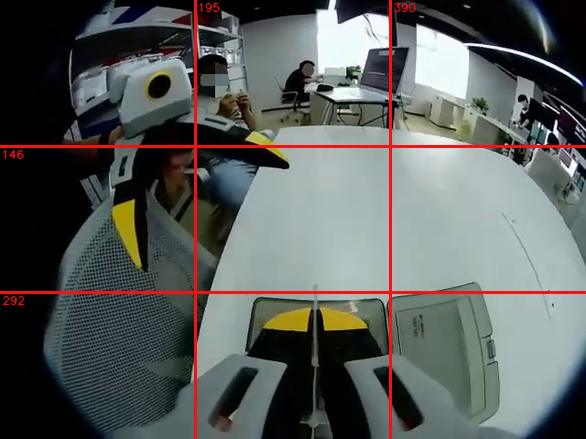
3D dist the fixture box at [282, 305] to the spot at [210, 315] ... 4.1 inches
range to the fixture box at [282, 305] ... 6.3 inches
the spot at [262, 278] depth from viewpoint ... 8.9 inches
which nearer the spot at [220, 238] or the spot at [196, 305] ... The spot at [196, 305]
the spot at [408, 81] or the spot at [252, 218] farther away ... The spot at [408, 81]
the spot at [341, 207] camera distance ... 12.4 inches
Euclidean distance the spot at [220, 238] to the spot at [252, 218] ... 43.5 inches
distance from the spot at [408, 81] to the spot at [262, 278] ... 190.6 inches
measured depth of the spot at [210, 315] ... 7.5 inches
